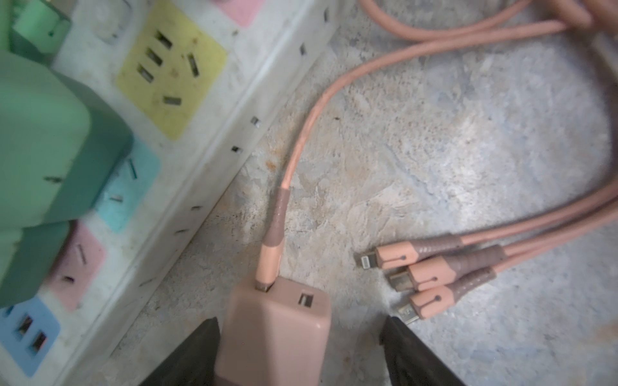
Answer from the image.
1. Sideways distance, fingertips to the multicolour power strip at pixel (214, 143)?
Best guess: 2.9 centimetres to the left.
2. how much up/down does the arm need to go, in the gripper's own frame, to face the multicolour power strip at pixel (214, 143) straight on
Go 7.2 centimetres up.
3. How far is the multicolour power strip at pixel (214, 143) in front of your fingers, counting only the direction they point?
I'd say 1.5 centimetres.
